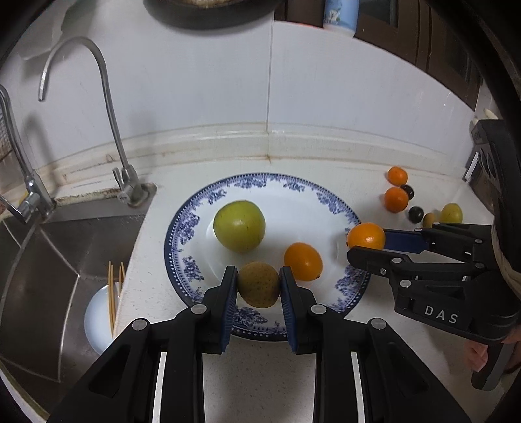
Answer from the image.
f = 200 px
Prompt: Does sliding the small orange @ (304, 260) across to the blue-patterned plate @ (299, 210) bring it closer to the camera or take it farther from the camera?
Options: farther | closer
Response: farther

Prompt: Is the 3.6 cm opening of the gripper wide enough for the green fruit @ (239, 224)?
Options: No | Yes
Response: No

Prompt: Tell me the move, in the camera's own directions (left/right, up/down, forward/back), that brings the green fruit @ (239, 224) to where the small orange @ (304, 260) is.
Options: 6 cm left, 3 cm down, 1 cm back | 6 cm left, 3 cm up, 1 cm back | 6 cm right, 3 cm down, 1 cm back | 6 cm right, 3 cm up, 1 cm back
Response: 6 cm right, 3 cm down, 1 cm back

